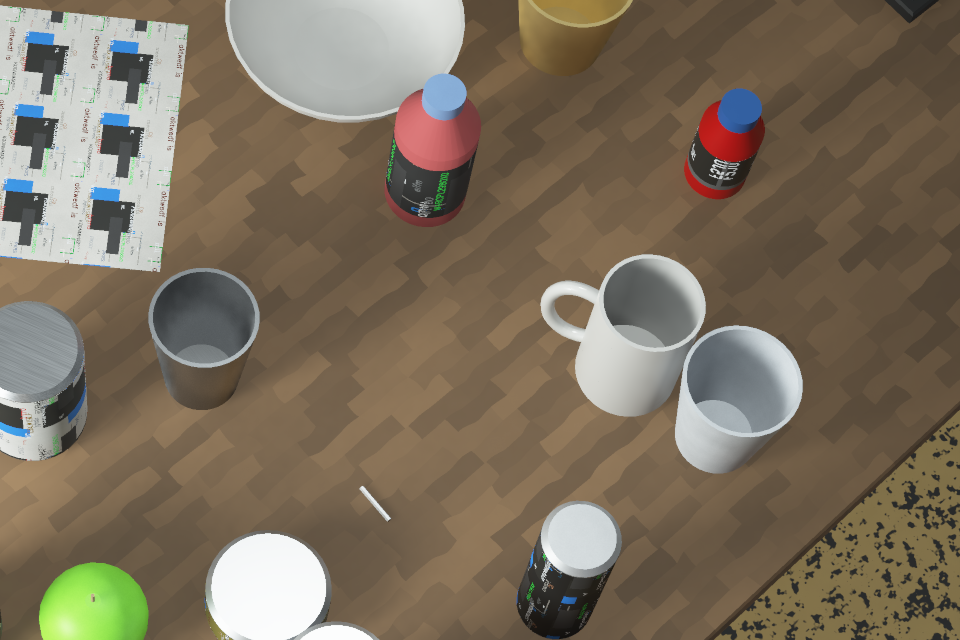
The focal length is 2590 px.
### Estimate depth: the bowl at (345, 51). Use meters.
1.97 m.

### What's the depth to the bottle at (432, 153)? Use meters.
1.82 m.

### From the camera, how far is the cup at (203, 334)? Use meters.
1.84 m.

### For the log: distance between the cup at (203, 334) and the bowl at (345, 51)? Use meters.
0.27 m.

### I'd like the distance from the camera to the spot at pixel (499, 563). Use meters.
1.81 m.

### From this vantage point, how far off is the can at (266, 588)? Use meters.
1.74 m.

